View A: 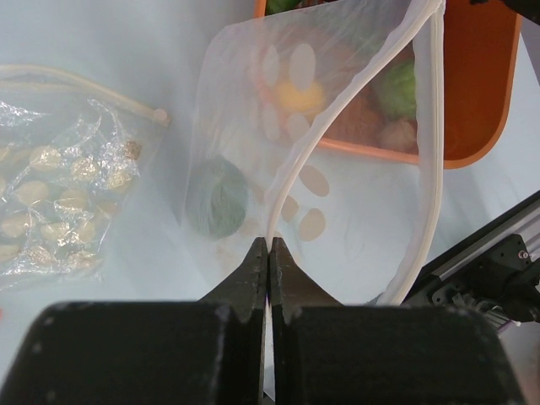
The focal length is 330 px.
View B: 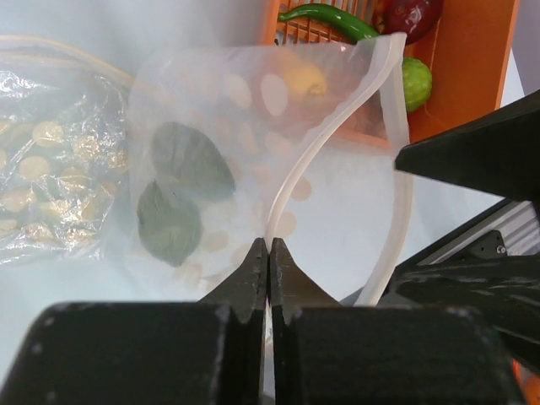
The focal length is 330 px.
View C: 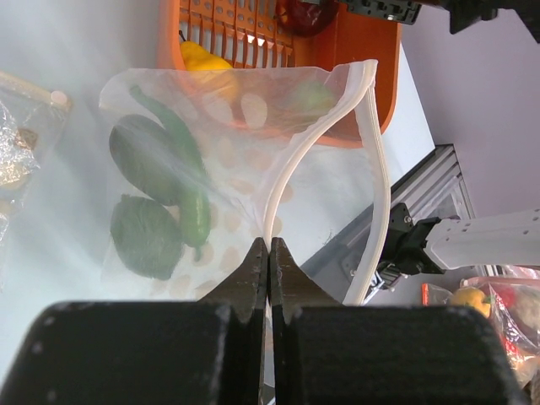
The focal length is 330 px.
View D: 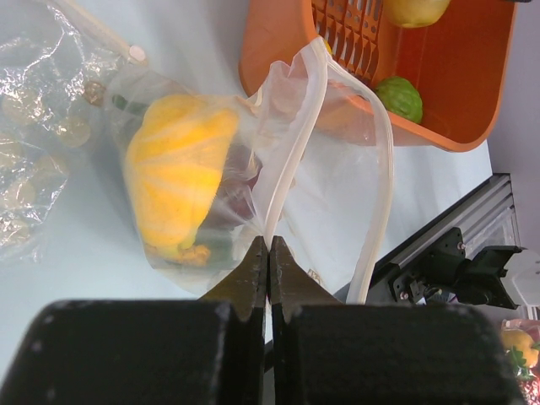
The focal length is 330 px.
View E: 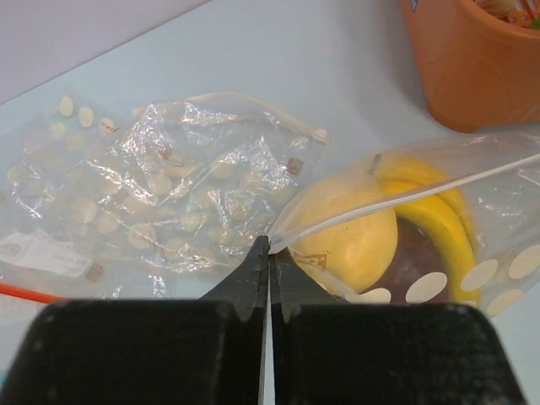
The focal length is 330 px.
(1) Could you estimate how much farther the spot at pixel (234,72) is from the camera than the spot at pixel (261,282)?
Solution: About 16.1in
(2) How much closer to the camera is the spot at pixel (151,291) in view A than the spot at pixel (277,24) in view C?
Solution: 2.7in
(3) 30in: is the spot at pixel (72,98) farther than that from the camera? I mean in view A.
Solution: No
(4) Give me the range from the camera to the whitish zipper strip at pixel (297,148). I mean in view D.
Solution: About 5.9in
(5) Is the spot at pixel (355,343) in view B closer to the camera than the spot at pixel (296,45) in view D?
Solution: Yes
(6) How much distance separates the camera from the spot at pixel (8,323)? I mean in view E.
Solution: About 14.8in
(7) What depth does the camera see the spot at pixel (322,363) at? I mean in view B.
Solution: About 1.2in
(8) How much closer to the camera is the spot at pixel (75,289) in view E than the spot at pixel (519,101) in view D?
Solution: 10.1in
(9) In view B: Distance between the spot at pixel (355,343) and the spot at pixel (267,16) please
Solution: About 12.9in
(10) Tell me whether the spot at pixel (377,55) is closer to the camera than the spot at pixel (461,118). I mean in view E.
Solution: No
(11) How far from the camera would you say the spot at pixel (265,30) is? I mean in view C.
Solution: About 19.0in
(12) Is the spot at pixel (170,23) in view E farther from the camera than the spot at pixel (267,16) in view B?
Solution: Yes
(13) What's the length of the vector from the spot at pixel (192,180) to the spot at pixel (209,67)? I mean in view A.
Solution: About 5.7in
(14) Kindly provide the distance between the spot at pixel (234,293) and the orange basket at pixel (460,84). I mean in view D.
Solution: About 17.1in
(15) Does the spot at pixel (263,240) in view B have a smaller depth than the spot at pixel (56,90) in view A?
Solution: Yes
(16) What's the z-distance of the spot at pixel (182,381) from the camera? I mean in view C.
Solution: About 1.2in
